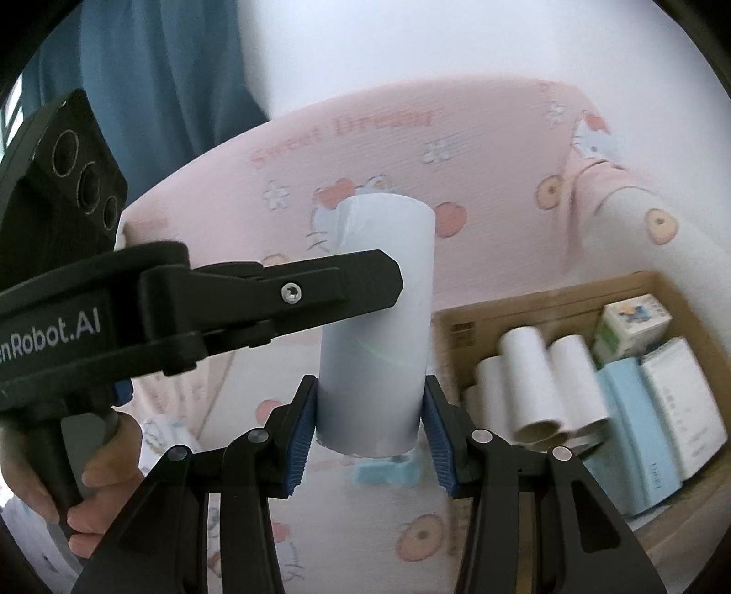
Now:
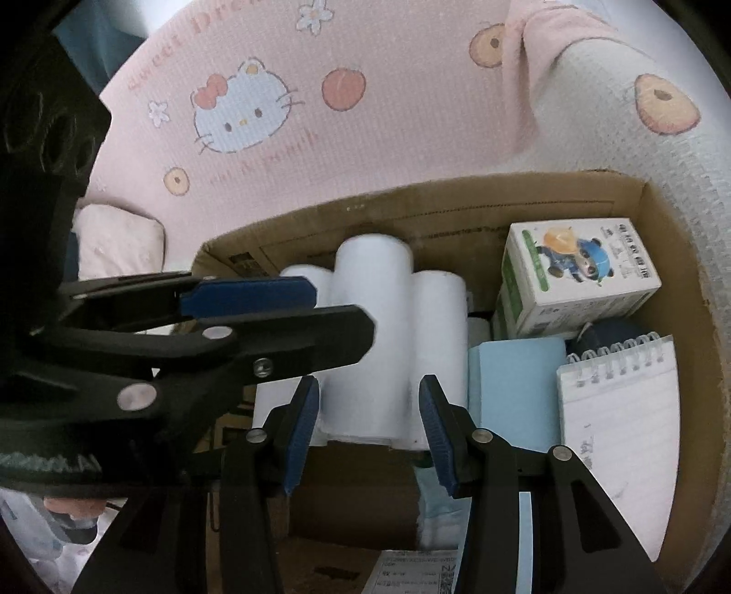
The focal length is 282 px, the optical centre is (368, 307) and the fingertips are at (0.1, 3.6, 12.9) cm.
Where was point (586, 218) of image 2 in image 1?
[633, 297]
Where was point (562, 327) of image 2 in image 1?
[634, 351]
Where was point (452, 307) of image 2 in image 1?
[583, 352]
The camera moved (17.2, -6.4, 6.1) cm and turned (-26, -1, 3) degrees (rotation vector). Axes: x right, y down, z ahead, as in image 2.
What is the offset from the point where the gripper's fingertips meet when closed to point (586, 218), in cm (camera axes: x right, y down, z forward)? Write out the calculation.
In image 1: (633, 297)
Lens distortion: too large to triangulate
Depth ≈ 11.1 cm
Right of the camera ≈ 11.7 cm
Down from the camera ≈ -4.8 cm
From the fingertips = (right, down, depth) - fingertips = (11.7, -4.8, 11.1) - (0.1, 3.6, 12.9) = (11.6, -8.4, -1.8) cm
Between the fingers? no
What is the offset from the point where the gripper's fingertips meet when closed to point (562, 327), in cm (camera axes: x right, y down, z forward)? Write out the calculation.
In image 1: (634, 351)
Lens distortion: too large to triangulate
Depth ≈ 11.7 cm
Right of the camera ≈ 9.8 cm
Down from the camera ≈ 1.0 cm
From the fingertips = (right, down, depth) - fingertips = (9.8, 1.0, 11.7) - (0.1, 3.6, 12.9) = (9.7, -2.6, -1.2) cm
Between the fingers? no
